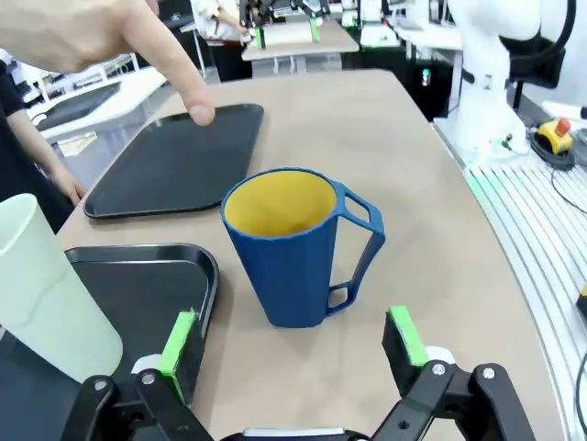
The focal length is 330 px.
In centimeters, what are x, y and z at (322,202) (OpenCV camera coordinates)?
(2.2, -1.7, 24.1)

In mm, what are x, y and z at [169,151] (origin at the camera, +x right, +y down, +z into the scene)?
(-220, -134, 556)

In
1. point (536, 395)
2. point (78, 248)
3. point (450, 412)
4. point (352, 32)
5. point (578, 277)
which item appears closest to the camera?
point (450, 412)

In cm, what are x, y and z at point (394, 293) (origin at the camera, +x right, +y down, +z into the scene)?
(9.3, 6.1, 29.0)

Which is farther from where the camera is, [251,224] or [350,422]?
[251,224]

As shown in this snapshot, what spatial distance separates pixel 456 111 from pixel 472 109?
5.5 centimetres

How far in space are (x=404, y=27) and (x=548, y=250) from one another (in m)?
1.946

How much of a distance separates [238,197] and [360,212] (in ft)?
0.599

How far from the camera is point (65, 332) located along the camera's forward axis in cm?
19.6

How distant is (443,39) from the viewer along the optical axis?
156.4 cm

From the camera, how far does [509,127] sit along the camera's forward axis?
633mm

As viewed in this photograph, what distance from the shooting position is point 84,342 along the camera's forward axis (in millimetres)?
215

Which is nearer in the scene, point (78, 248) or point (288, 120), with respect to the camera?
point (78, 248)

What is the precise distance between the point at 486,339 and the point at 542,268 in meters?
0.315

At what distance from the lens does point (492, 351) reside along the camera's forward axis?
0.748ft

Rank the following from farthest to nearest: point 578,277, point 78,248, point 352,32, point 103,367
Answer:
point 352,32
point 578,277
point 78,248
point 103,367

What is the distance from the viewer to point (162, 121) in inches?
26.23

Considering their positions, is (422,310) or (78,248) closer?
(422,310)

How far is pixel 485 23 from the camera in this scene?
1.671 feet

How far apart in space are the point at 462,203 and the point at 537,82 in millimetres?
2374

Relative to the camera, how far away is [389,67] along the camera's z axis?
1.674 meters

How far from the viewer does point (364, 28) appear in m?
1.567
